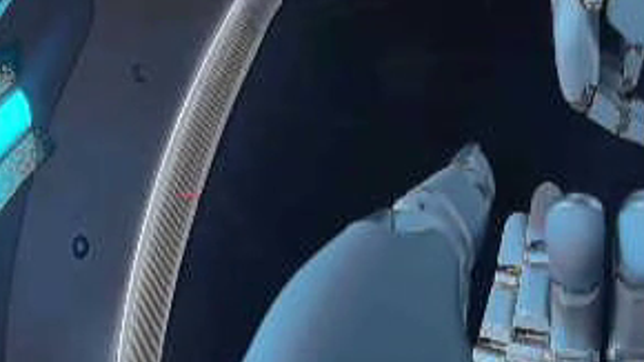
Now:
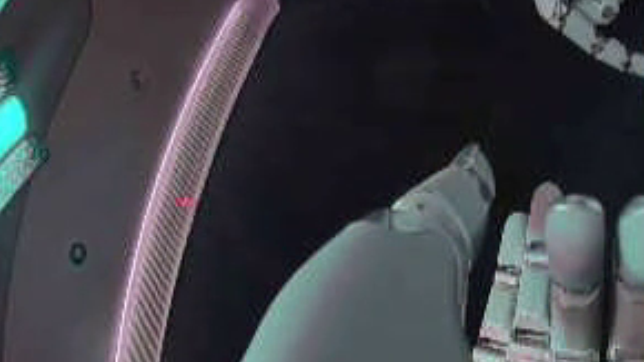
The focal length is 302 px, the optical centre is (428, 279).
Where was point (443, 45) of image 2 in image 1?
[444, 42]
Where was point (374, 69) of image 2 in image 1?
[375, 66]
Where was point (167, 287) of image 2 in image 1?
[170, 281]
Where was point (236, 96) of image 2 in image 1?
[237, 92]
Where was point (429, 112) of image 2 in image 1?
[430, 108]
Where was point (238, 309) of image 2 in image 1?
[240, 304]
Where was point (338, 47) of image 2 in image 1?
[340, 43]
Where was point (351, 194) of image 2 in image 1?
[353, 190]
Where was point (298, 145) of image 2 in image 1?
[300, 141]
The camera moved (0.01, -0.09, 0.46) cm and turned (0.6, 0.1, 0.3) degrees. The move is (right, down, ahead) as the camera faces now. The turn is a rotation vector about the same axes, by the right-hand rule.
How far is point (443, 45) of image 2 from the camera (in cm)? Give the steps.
In image 1: (444, 42)
Lens distortion: too large to triangulate
Estimated depth: about 87.6 cm
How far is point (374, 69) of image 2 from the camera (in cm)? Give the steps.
In image 1: (375, 66)
Lens distortion: too large to triangulate
Estimated depth: about 96.9 cm
